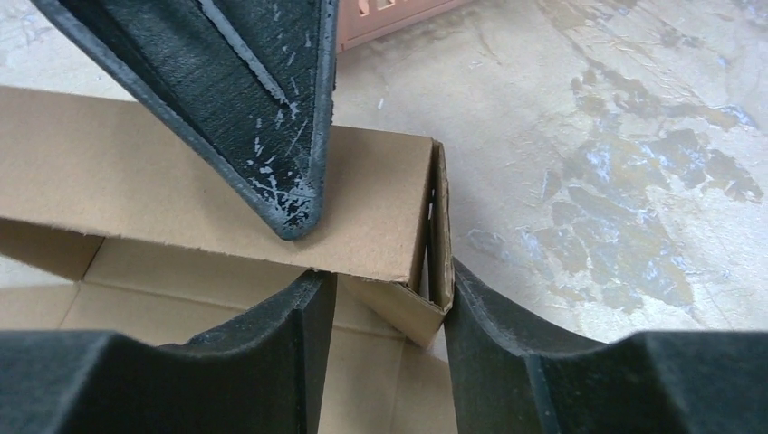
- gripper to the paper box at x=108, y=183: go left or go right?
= left
